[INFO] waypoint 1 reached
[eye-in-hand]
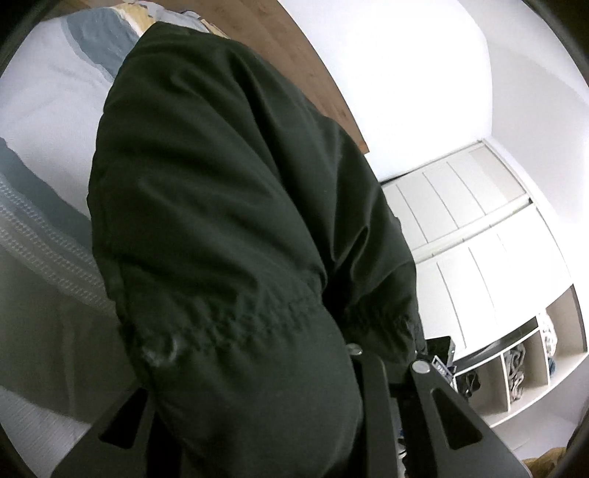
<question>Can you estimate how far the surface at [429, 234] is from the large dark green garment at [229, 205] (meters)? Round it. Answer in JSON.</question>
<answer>{"value_m": 1.8}</answer>
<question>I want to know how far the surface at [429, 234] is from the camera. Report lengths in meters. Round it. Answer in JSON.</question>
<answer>{"value_m": 1.5}</answer>
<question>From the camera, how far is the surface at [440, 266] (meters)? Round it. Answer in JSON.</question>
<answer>{"value_m": 1.4}</answer>
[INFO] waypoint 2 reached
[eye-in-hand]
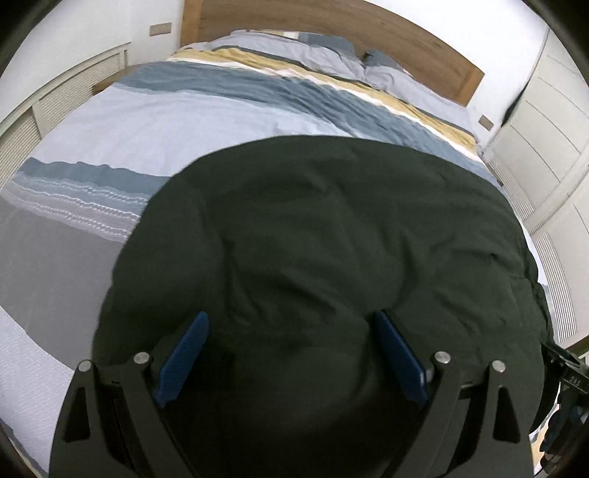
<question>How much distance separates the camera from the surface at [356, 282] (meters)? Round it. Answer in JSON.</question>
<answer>{"value_m": 0.1}</answer>
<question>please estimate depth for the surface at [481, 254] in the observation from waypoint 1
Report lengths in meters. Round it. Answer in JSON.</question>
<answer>{"value_m": 1.2}</answer>
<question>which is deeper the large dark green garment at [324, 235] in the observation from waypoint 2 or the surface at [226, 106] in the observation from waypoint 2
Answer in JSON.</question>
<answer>{"value": "surface at [226, 106] in the observation from waypoint 2"}</answer>
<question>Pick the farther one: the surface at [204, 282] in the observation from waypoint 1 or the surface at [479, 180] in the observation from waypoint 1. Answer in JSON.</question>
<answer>{"value": "surface at [479, 180] in the observation from waypoint 1"}</answer>
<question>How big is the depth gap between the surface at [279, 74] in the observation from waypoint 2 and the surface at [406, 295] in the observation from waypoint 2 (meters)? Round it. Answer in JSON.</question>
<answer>{"value_m": 0.5}</answer>
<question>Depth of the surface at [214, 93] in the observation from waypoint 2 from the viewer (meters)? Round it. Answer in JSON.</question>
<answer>{"value_m": 0.4}</answer>
